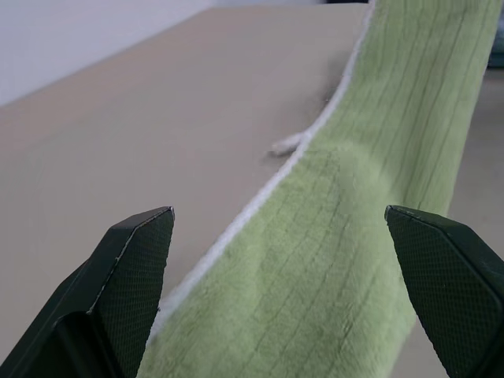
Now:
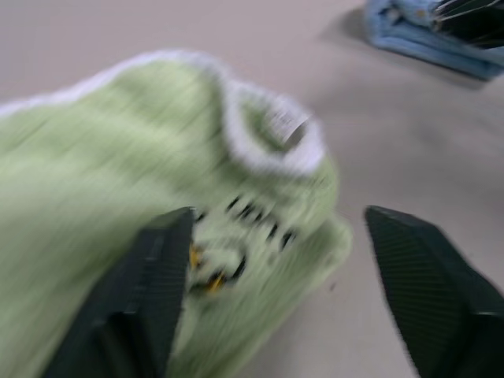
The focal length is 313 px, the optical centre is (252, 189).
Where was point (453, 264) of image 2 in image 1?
on the gripper
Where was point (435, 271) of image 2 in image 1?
on the gripper
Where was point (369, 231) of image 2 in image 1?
on the gripper
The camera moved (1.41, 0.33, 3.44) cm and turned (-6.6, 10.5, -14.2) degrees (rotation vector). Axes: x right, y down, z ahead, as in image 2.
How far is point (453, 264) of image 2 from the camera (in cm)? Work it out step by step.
Same point in image 1: it moves with the camera, so can't triangulate
Estimated depth ≈ 6.7 cm
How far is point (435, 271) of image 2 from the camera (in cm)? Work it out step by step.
Same point in image 1: it moves with the camera, so can't triangulate
Estimated depth ≈ 6.8 cm
